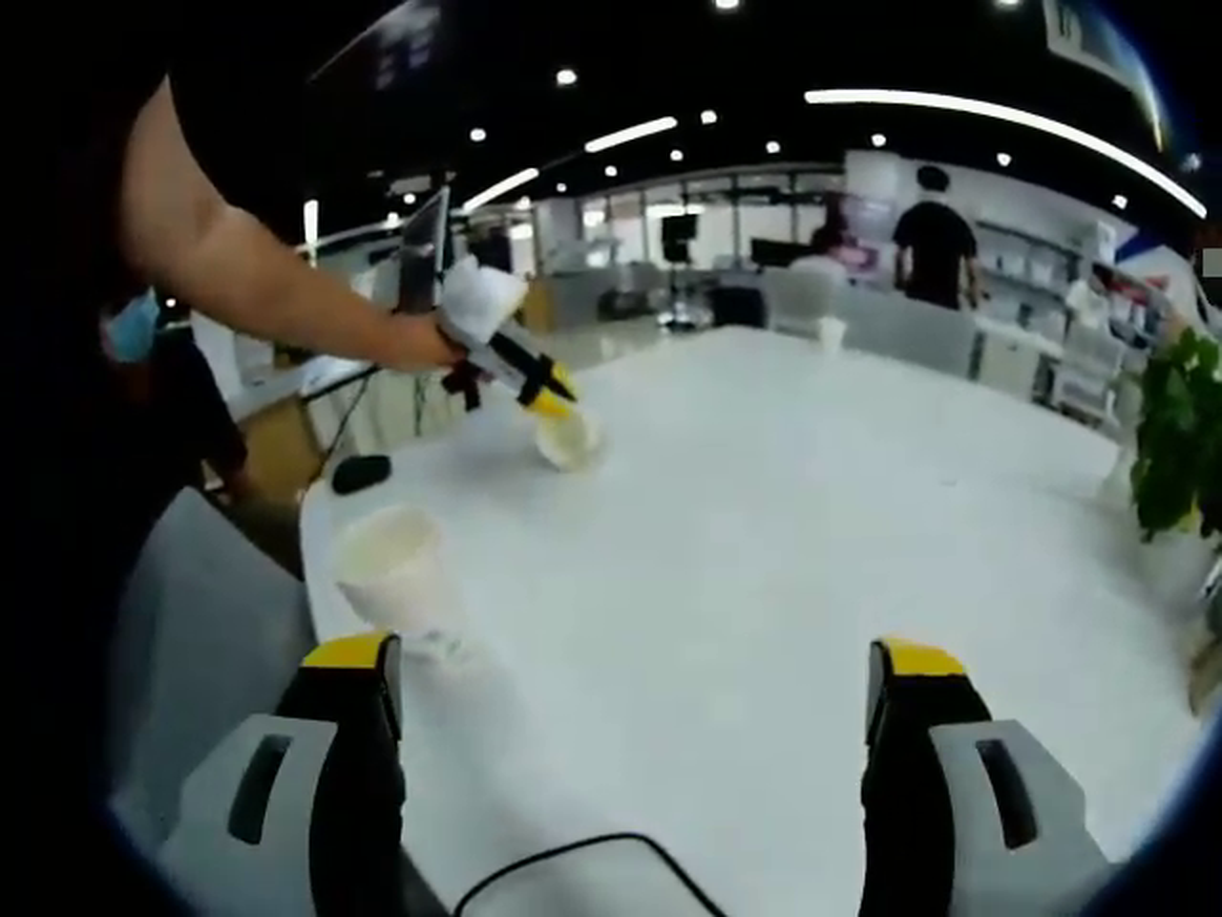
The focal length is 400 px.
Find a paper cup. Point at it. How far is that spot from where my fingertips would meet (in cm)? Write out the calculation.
Where the fingertips would meet: at (661, 631), depth ≈ 12.8 cm
Paper cup: at (569, 440), depth ≈ 47.2 cm
Ahead = object depth − fingertip depth = 47.2 − 12.8 = 34.4 cm
Right of the fingertips ≈ -8.0 cm
Down from the fingertips ≈ -8.6 cm
Distance = √(ahead² + right² + down²) = √(34.4² + (-8.0)² + (-8.6)²) = 36.3 cm
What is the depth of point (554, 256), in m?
5.692
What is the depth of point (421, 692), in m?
0.221
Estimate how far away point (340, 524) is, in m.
0.406
